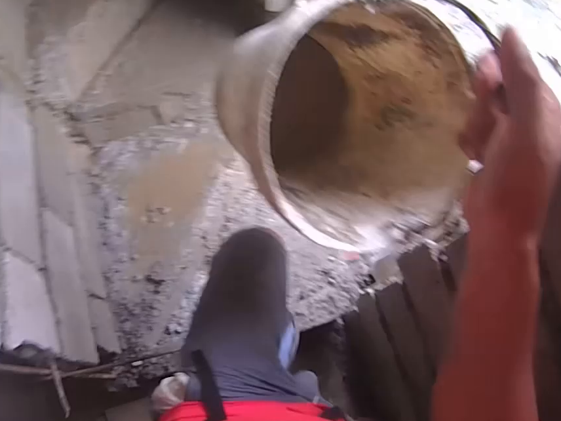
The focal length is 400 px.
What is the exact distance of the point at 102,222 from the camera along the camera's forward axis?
4.115ft

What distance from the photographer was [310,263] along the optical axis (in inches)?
58.96

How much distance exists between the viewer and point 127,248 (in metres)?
1.244

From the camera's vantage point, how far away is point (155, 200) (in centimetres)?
131.4

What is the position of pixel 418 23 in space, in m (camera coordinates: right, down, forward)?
(0.180, -0.231, 0.446)

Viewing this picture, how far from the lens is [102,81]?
1167mm

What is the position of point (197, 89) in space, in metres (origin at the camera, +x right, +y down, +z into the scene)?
(-0.276, -0.415, 1.314)

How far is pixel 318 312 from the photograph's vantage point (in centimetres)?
125.3

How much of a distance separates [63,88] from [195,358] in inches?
38.41

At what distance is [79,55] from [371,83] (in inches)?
37.08

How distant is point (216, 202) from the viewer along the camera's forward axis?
135.6 cm

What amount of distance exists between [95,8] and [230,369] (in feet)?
3.804

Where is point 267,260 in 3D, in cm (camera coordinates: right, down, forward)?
(-2.2, 8.4, 67.5)

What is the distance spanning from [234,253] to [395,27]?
42.2cm

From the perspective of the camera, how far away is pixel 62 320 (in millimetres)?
783

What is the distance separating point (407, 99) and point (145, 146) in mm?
1021

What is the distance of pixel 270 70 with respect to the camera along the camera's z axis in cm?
36.8
